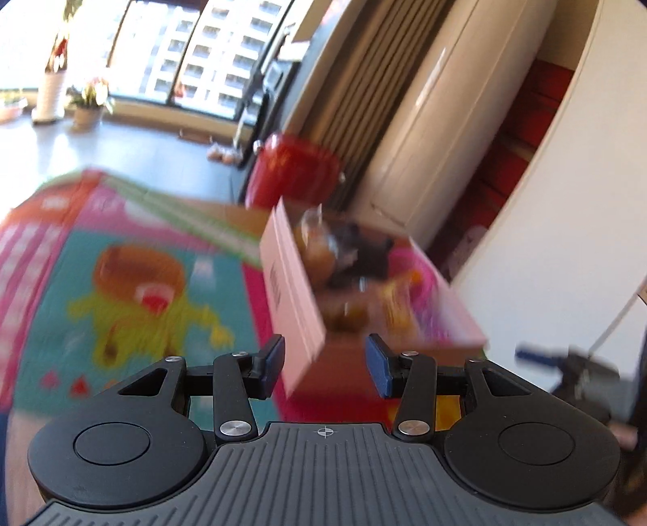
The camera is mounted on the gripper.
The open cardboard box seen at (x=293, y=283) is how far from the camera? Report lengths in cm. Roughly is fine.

24 centimeters.

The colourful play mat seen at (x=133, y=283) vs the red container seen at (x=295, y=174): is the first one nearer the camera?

Yes.

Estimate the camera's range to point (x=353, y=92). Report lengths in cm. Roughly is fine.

92 centimeters.

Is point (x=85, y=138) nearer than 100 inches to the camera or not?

Yes.

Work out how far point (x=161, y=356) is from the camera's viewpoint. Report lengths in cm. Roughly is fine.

19 centimeters.

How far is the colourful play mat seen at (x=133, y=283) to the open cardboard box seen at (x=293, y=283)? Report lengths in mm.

140 millimeters.

